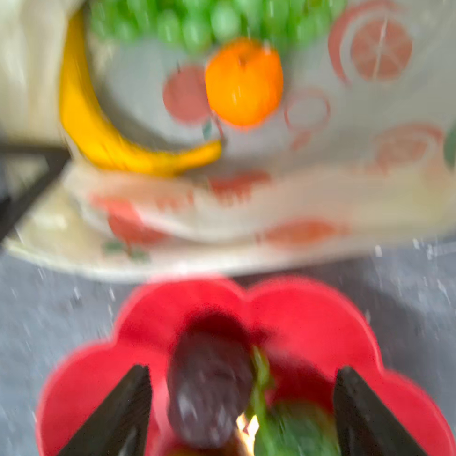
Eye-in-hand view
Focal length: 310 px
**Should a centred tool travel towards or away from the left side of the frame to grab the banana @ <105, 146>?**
Towards.

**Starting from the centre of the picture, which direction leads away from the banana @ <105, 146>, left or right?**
Right.

